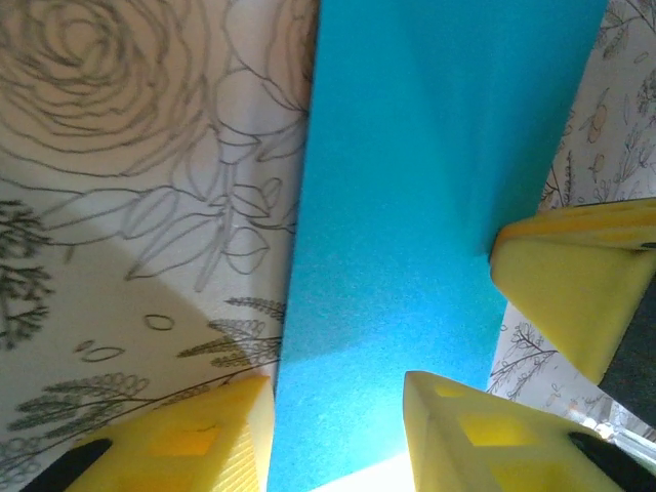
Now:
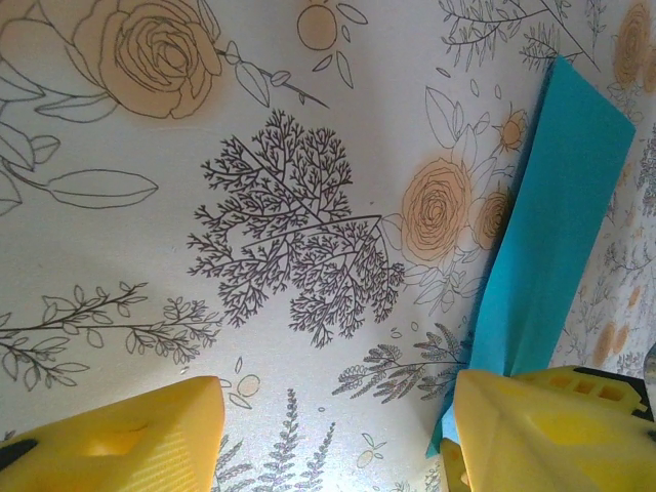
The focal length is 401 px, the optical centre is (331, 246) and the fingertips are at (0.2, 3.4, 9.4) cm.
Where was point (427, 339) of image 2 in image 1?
[221, 334]
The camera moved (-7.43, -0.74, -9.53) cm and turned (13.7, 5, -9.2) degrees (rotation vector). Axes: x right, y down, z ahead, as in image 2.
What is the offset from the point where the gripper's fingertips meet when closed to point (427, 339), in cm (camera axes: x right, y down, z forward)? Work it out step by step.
Match in image 1: (221, 334)
Lens distortion: small
Corrected for the turn = (221, 334) rotated by (-13.7, -5, 9.2) degrees = (149, 422)
Shift in x = 149 - 427 = -278 px
Pixels from centre = 149 - 331 = -182 px
Depth = (focal length × move right - pixels from centre × move ahead) / shift = (401 × (-7.43) - (-182) × (-9.53)) / (-278) = (-2979.43 - 1734.46) / (-278) = -4713.89 / (-278) = 17.0 cm
Right of the camera = (x - centre x) × depth / focal length = (427 - 331) × 17.0 / 401 = 4.1 cm
Down from the camera = (y - centre y) × depth / focal length = (339 - 246) × 17.0 / 401 = 3.9 cm
Offset = (right, down, depth) - fingertips = (4.1, 3.9, 17.0) - (0.2, 3.4, 9.4) = (3.9, 0.5, 7.6) cm
Between the fingers? no
